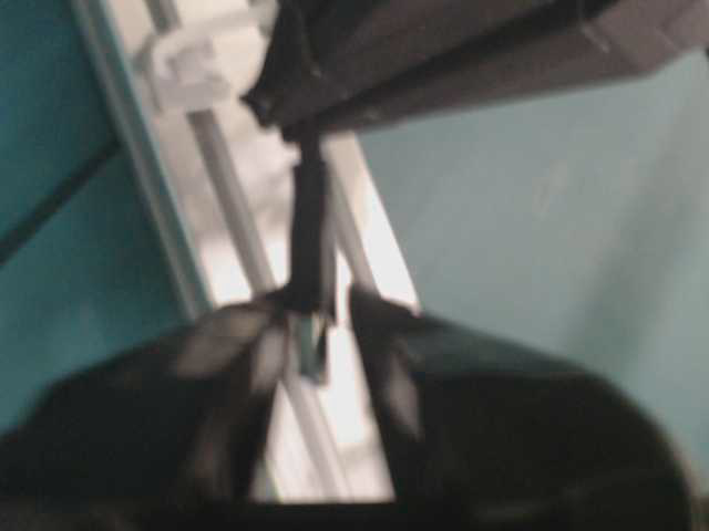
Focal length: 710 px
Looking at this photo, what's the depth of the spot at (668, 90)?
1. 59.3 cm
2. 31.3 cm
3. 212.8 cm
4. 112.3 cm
2.
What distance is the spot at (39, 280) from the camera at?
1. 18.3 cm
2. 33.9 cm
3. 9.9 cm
1.
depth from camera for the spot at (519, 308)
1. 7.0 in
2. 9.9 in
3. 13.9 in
2.
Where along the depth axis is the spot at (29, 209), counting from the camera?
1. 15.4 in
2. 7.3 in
2.
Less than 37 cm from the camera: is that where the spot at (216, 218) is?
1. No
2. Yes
2.
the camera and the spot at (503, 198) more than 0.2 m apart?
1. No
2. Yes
2.
